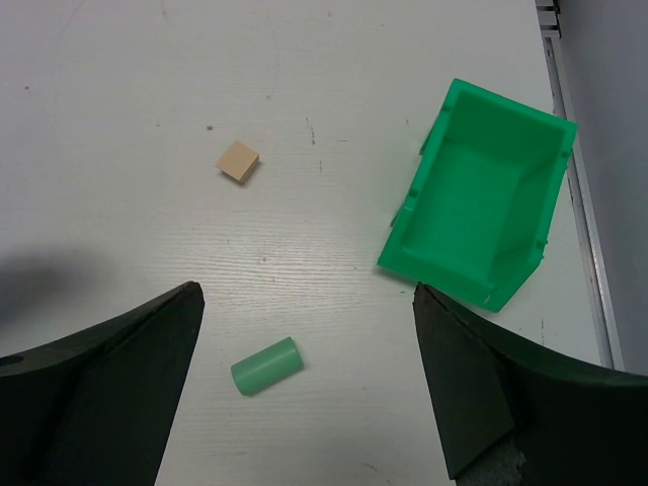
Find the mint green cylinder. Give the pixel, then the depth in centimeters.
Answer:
[266, 366], 34.8 centimeters

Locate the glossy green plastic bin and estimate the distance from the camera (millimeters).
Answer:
(476, 191), 419 millimeters

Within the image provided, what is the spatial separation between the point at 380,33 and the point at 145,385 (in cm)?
47.6

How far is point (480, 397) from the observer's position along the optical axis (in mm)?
87

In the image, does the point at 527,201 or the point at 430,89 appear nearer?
the point at 527,201

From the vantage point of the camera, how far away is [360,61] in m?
0.454

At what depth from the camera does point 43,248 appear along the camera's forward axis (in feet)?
1.282

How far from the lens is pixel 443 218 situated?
0.410 meters

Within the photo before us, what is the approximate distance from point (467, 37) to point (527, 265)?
0.300 m

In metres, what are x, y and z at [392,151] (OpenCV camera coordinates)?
(0.074, -0.106, 0.429)

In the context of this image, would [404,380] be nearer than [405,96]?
Yes

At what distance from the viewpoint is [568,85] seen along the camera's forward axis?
0.505 metres

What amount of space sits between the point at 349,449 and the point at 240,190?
0.271 m

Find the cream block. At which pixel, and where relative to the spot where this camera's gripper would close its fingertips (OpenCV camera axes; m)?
[237, 161], offset (-0.081, -0.105, 0.251)

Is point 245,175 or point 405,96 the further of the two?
point 405,96

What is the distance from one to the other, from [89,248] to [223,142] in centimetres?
17.3

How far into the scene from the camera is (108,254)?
0.392 metres

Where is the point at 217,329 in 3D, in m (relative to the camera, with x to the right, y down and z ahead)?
(-0.103, 0.077, 0.379)

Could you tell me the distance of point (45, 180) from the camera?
0.407 metres

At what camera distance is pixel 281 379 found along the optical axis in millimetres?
370
